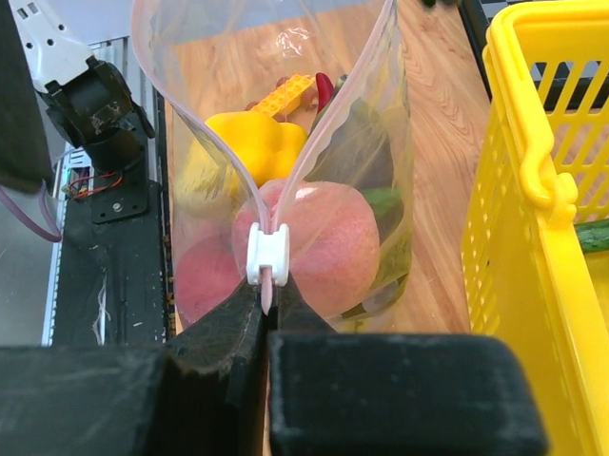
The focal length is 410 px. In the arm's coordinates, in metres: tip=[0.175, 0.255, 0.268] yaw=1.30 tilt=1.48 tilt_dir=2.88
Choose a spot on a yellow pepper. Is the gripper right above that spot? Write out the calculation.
Yellow pepper: pixel (255, 142)
Going straight down, the gripper lands at: (305, 411)
Offset right in the picture ≈ -0.016 m
Offset up in the picture ≈ 0.097 m
Picture right, in the arm's axes = (cos(yaw), sin(yaw)) = (cos(1.30), sin(1.30)) = (0.267, 0.964)
Picture up, in the arm's axes = (-sin(yaw), cos(yaw)) = (-0.964, 0.267)
Move = offset right · picture right + offset up · picture up = -0.016 · (0.267, 0.964) + 0.097 · (-0.964, 0.267) = (-0.098, 0.010) m
Target = tip + move = (0.175, 0.255) + (-0.098, 0.010) = (0.077, 0.265) m
Distance to move = √((-0.098)² + 0.010²) = 0.099 m
Lined up (within 0.02 m)? 0.099 ≥ 0.02, so no
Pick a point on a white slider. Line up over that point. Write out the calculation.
White slider: pixel (267, 255)
Going straight down, the gripper lands at: (305, 411)
Offset right in the picture ≈ 0.005 m (as if seen from straight overhead; perspective puts the point's pixel left of the landing spot)
Offset up in the picture ≈ -0.017 m (as if seen from straight overhead; perspective puts the point's pixel above the landing spot)
Picture right, in the arm's axes = (cos(yaw), sin(yaw)) = (cos(1.30), sin(1.30)) = (0.267, 0.964)
Picture up, in the arm's axes = (-sin(yaw), cos(yaw)) = (-0.964, 0.267)
Move = offset right · picture right + offset up · picture up = 0.005 · (0.267, 0.964) + (-0.017) · (-0.964, 0.267) = (0.018, 0.000) m
Target = tip + move = (0.175, 0.255) + (0.018, 0.000) = (0.193, 0.255) m
Distance to move = √(0.018² + 0.000²) = 0.018 m
Lined up before the move (within 0.02 m)? 0.018 < 0.02, so yes
